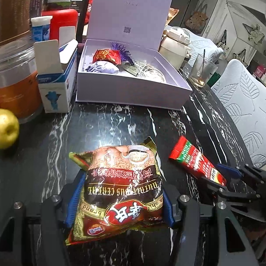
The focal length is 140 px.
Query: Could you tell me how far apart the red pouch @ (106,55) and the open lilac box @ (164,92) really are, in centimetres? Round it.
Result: 15 centimetres.
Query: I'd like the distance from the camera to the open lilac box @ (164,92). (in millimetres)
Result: 237 millimetres.
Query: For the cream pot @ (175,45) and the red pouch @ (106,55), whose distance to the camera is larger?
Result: The cream pot.
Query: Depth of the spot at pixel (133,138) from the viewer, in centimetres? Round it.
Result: 20 centimetres.
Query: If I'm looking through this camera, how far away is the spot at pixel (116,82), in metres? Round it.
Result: 0.20 metres.
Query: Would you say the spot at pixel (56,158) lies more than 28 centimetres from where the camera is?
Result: Nope.
